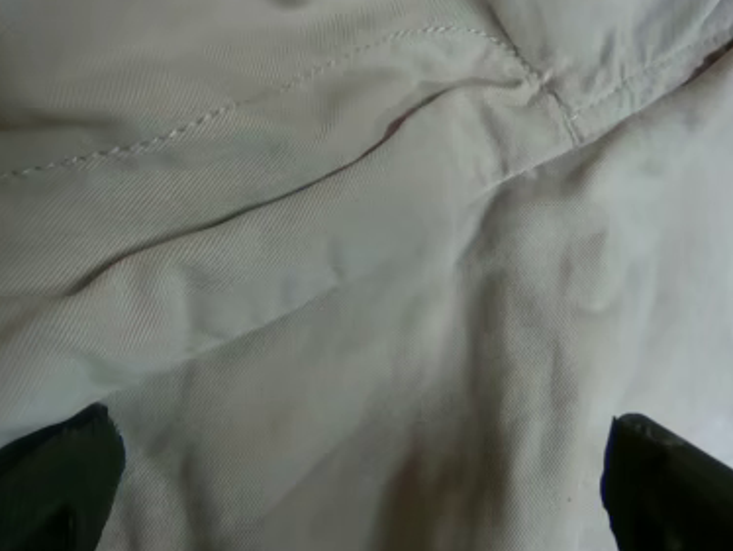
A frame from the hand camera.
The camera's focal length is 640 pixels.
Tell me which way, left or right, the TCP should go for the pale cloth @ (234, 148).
left
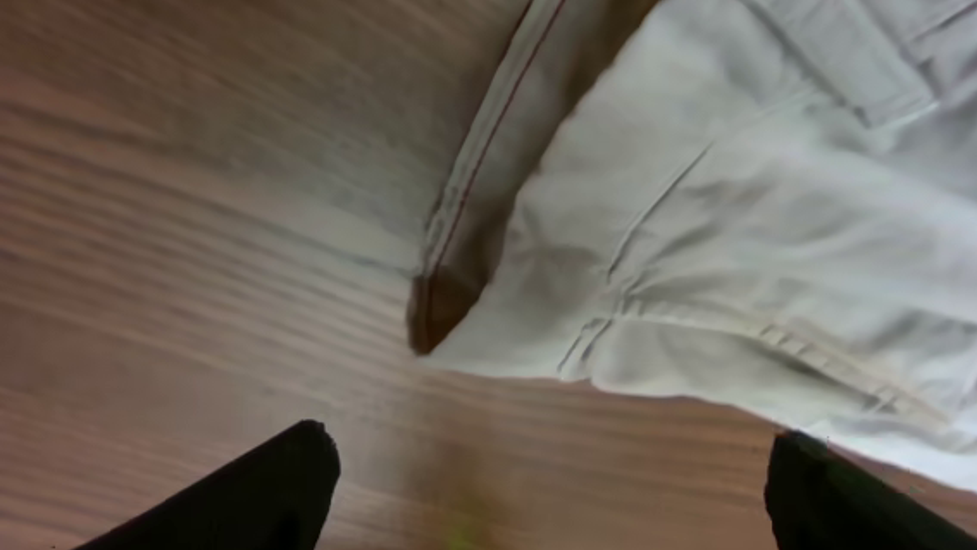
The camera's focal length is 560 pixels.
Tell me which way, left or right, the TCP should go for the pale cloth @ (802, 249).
right
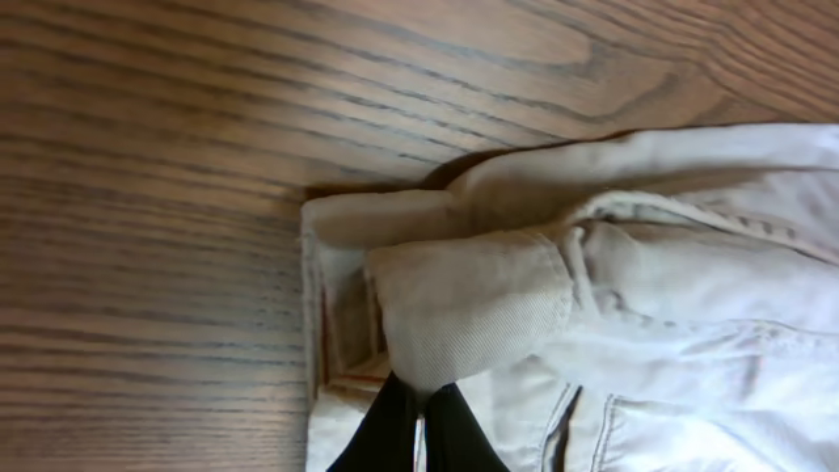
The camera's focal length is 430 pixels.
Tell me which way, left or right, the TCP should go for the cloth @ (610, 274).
right
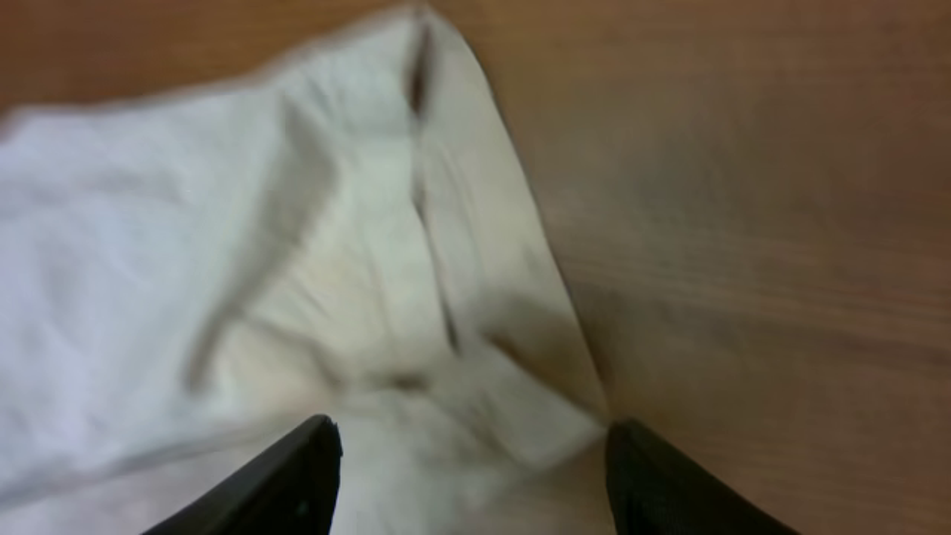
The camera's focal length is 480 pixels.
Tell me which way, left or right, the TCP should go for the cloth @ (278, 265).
left
